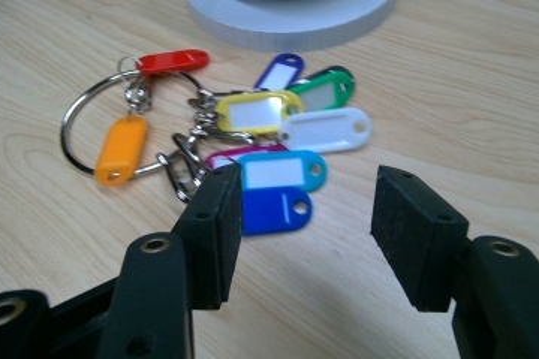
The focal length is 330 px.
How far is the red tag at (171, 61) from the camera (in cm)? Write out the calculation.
Actual span ≈ 4.5 cm
Opposite edges: (136, 66), (208, 57)
Span in the image = √((208 - 136)² + (66 - 57)²) = 73 px
Depth = focal length · actual span / span in the image = 330 · 4.5 / 73 = 20.3 cm
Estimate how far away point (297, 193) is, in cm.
15.6
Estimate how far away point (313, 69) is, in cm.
21.0
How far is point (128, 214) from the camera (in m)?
0.161
